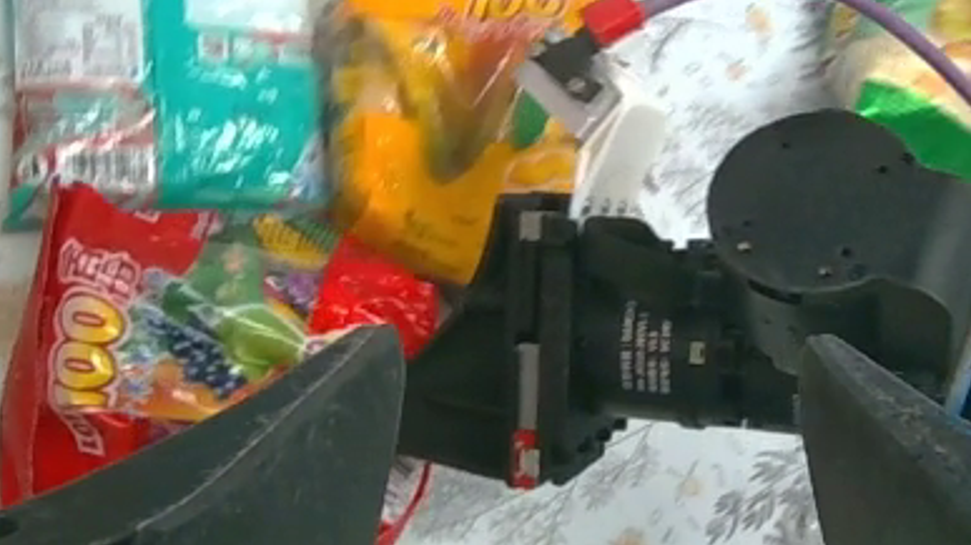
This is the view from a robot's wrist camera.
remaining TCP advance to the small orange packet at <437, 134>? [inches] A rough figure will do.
approximately 9 inches
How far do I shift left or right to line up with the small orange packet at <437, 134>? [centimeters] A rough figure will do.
7 centimeters to the left
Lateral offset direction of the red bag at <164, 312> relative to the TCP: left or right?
left
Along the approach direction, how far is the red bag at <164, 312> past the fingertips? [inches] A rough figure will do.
approximately 5 inches
